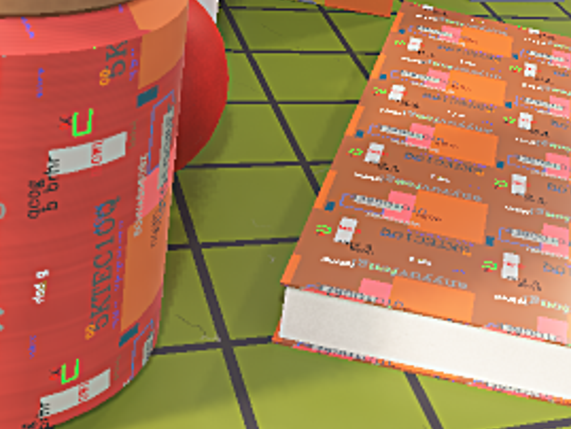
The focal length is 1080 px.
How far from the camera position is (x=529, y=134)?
392 millimetres

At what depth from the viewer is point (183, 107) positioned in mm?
336

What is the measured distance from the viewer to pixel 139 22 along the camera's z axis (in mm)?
231

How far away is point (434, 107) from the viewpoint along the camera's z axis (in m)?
0.402
